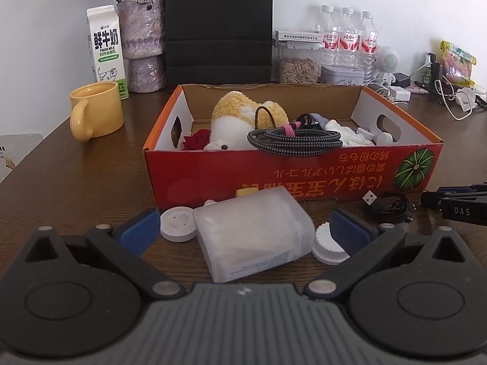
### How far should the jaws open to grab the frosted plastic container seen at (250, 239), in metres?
Something like 0.087 m.

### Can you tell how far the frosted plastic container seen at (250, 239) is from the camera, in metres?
0.186 m from the camera.

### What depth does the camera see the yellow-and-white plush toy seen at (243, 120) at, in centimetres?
Roughly 31.1 cm from the viewpoint.

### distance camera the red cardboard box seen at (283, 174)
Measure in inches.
Depth: 9.7 in.

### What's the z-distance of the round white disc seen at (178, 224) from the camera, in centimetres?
It's 23.5 cm away.

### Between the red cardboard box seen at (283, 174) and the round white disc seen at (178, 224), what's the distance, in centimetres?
I'd say 10.9 cm.

